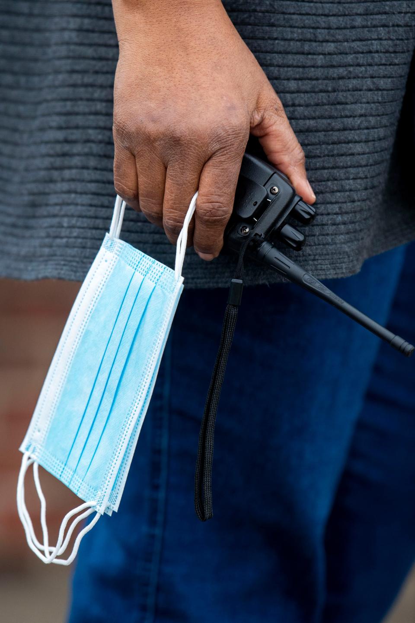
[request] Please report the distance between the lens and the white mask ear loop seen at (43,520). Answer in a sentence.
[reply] In this image, the depth of the white mask ear loop seen at (43,520) is roughly 73.5 cm.
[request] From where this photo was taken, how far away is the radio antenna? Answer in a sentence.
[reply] Measured from the camera, the radio antenna is 69.0 cm away.
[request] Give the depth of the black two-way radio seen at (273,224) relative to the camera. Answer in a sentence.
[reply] From where the picture was taken, the black two-way radio seen at (273,224) is about 69.7 cm away.
